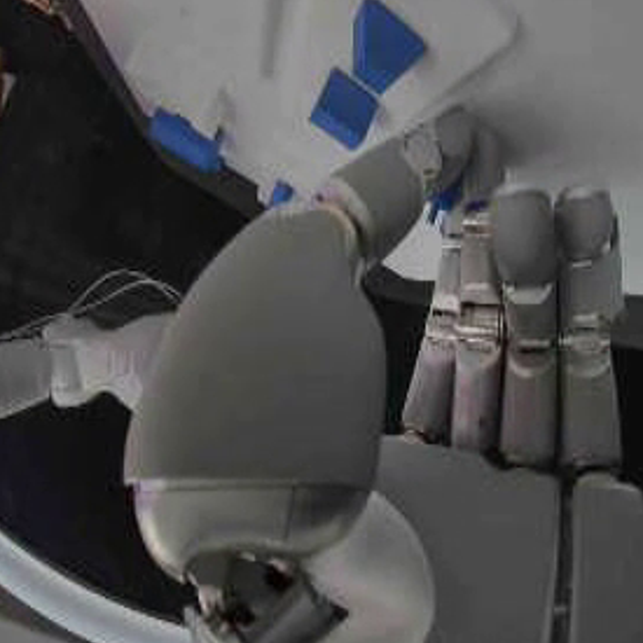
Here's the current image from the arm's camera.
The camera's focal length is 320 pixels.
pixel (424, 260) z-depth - 26.8 centimeters
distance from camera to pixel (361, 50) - 7.2 centimeters
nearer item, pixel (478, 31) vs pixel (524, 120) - Pixel (478, 31)
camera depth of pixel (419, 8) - 6.5 centimeters
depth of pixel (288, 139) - 19.4 centimeters
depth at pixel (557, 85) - 6.5 centimeters
